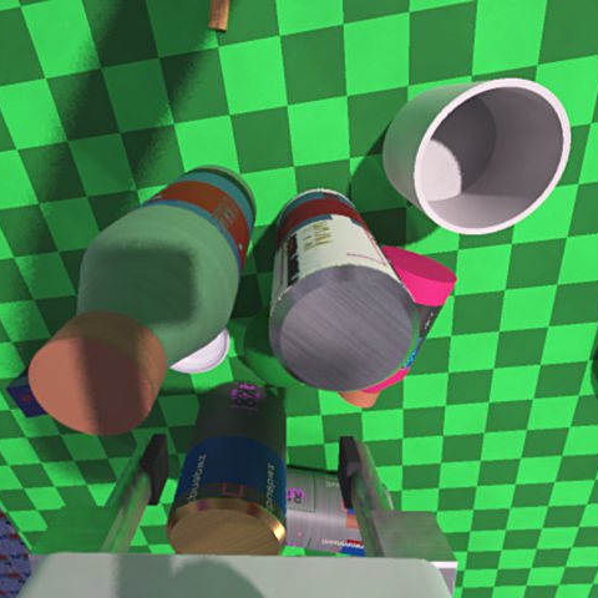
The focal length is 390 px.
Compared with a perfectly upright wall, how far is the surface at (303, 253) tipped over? roughly 0 degrees
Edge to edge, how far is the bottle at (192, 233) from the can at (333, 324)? roughly 1.4 cm
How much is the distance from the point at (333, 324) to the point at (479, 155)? roughly 16.4 cm
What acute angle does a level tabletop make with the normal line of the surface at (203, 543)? roughly 90 degrees
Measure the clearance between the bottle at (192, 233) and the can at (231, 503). roughly 10.9 cm
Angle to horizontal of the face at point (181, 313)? roughly 67 degrees
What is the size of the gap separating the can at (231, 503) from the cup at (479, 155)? roughly 17.5 cm
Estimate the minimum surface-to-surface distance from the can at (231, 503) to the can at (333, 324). roughly 10.7 cm
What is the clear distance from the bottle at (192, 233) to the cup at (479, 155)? roughly 8.1 cm
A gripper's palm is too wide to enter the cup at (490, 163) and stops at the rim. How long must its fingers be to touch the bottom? roughly 5.9 cm
